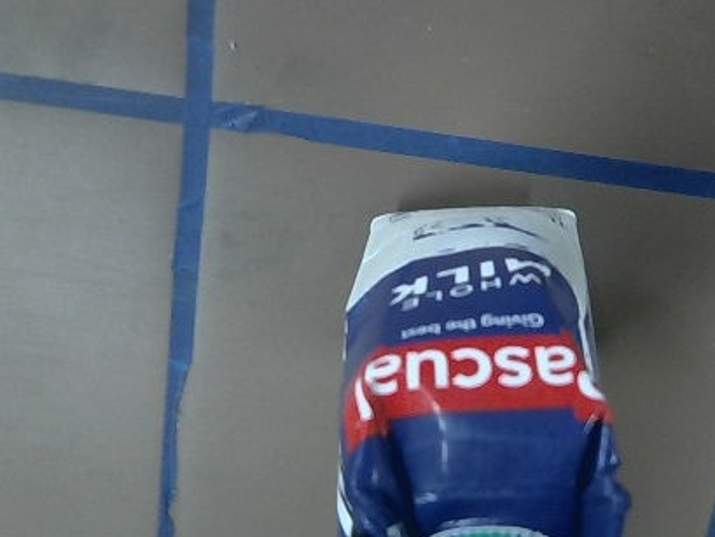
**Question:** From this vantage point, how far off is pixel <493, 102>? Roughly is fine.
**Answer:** About 30 centimeters.

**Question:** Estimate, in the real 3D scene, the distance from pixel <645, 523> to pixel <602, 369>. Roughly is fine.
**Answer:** About 8 centimeters.

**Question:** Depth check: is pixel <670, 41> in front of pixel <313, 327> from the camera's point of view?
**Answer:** Yes.

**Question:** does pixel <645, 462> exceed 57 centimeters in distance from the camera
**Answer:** No.

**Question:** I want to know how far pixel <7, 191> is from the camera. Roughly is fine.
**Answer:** About 33 centimeters.

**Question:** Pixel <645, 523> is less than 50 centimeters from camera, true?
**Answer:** Yes.

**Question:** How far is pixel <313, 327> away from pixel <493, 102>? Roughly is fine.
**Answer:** About 11 centimeters.

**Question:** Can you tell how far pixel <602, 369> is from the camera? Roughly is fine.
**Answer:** About 33 centimeters.

